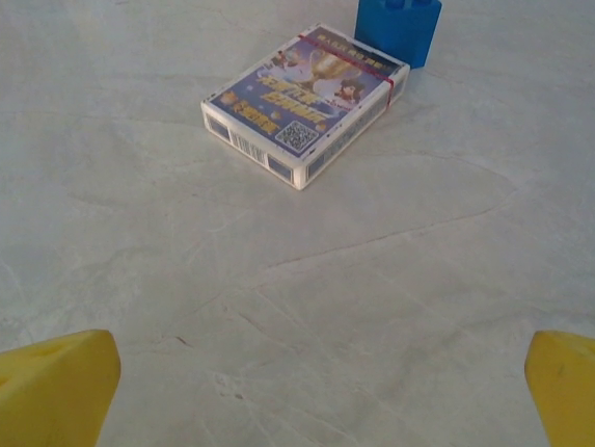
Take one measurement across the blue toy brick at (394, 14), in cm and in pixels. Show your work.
Real span ≈ 4.4 cm
Edges: (358, 4), (435, 26)
Span in the image = √((435 - 358)² + (26 - 4)²) = 80 px
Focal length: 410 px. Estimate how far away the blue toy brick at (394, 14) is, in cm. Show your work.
Depth = focal length × real span / span in the image = 410 × 4.4 / 80 = 22.6 cm
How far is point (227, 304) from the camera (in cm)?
14.9
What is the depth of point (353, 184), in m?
0.184
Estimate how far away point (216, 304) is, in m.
0.149
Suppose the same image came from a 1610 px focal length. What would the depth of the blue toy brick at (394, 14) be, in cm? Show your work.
Depth = focal length × real span / span in the image = 1610 × 4.4 / 80 = 88.6 cm
